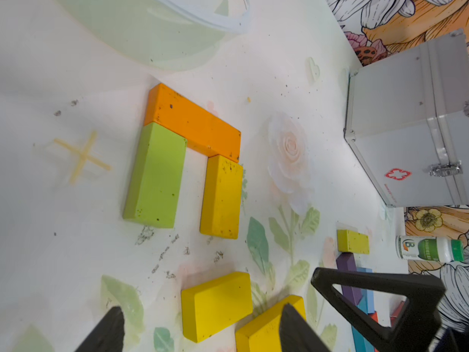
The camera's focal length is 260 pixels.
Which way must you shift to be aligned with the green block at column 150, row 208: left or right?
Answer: From what I can see, left.
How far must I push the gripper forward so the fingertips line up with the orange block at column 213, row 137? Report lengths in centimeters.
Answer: Roughly 13.3 cm.
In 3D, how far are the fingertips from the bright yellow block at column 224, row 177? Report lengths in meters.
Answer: I estimate 0.122 m.
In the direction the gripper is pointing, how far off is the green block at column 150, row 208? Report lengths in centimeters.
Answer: 7.0 cm.
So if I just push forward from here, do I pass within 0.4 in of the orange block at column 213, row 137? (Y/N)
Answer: N
